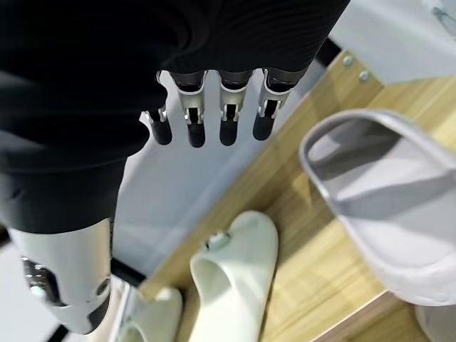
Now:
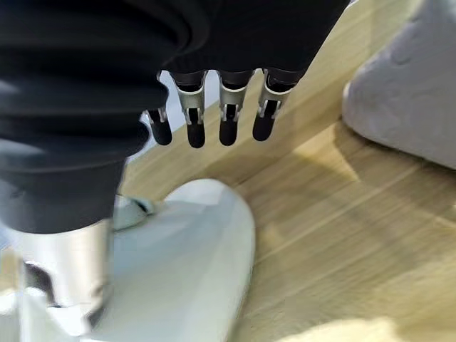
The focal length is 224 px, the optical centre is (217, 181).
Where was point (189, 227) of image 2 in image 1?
[239, 243]
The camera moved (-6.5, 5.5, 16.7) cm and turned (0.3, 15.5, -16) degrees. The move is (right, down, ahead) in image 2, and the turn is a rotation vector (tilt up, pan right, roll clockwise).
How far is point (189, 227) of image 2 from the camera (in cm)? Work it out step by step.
In image 1: (239, 243)
Lens distortion: small
Corrected for the turn = (239, 243) rotated by (-0.3, -15.5, 16) degrees = (160, 241)
Shift in x = 160 - 189 = -29 px
Pixels from centre = 160 - 217 = -57 px
Depth = (focal length * move right - pixels from centre * move ahead) / shift = (224 * (-6.5) - (-57) * 16.7) / (-29) = (-1456 - (-951.9)) / (-29) = -504.1 / (-29) = 17.4 cm
